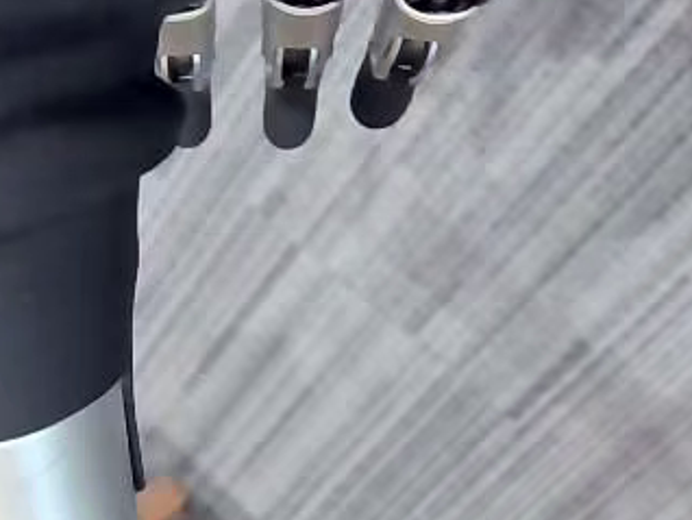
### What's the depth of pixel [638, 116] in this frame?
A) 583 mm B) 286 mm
A

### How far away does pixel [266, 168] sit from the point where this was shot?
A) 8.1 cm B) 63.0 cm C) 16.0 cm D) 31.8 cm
B

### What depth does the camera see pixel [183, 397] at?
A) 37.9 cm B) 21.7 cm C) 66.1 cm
C

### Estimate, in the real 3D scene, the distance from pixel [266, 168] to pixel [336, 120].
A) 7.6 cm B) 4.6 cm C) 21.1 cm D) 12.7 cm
A

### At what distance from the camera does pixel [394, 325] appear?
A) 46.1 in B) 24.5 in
B

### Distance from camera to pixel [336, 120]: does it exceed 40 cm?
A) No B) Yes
B

